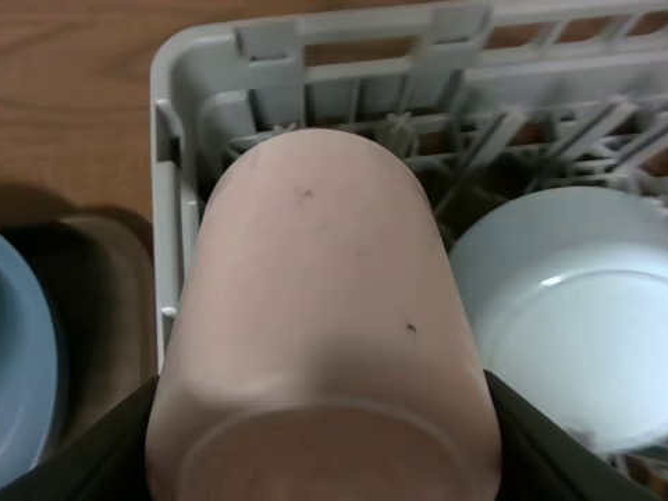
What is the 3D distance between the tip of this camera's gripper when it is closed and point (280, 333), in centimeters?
3.1

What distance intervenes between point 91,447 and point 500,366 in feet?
0.52

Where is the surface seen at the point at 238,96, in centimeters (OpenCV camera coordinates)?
(-5.3, -8.6, 24.9)

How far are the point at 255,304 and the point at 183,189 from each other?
0.14 metres

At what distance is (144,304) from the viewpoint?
27.0cm

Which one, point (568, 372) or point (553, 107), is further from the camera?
point (553, 107)

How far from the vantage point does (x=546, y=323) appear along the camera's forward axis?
0.18 metres

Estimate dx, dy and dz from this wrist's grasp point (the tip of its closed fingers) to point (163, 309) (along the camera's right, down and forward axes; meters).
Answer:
(-0.062, -0.011, 0.079)

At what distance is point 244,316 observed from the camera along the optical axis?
76 mm

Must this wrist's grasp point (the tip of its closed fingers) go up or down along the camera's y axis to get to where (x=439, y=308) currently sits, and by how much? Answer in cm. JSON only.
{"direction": "up", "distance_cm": 2.4}

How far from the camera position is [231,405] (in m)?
0.07

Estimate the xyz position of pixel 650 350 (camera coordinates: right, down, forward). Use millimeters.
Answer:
(117, 37, 172)

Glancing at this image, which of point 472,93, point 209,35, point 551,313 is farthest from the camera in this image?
point 472,93

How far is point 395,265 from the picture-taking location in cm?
8.6

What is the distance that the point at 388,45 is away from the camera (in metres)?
0.25

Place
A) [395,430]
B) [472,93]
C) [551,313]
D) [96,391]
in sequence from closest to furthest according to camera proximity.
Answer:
[395,430]
[551,313]
[96,391]
[472,93]

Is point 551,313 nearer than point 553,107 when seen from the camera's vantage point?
Yes

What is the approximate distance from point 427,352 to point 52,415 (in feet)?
0.68

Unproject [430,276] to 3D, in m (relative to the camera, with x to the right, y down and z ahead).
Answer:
(0.019, 0.005, 0.090)

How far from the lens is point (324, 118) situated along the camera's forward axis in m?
0.29

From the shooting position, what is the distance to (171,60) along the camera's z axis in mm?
206

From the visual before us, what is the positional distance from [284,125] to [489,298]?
6.93 inches

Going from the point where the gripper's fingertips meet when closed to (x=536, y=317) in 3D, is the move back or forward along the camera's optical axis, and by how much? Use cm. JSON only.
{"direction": "forward", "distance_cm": 8.1}

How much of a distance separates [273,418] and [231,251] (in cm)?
3.6

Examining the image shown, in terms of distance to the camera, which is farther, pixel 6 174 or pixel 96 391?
pixel 6 174

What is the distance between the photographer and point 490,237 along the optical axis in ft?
0.65

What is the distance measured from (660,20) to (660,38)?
0.01 m
